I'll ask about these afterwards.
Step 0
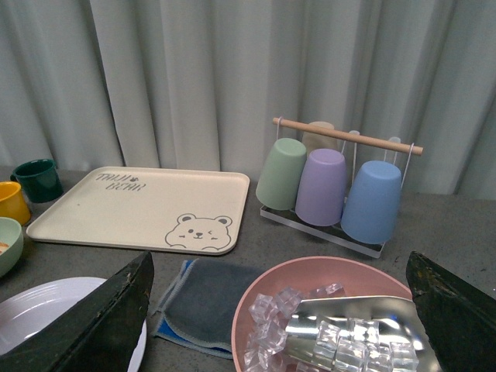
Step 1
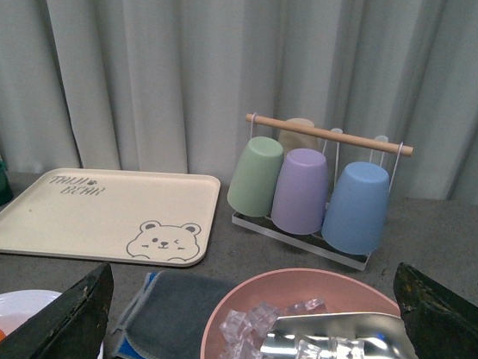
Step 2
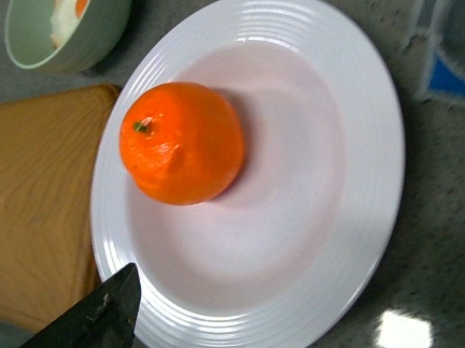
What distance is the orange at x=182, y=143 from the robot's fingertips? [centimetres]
14.7 centimetres.
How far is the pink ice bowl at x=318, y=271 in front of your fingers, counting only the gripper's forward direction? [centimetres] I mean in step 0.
18.9 centimetres.
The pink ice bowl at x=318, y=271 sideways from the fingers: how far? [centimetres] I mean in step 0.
7.3 centimetres to the right.
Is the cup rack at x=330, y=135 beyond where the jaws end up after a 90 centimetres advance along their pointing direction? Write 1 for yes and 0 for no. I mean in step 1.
0
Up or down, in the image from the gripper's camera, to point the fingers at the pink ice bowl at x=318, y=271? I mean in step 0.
Down.
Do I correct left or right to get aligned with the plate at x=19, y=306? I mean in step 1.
Left.
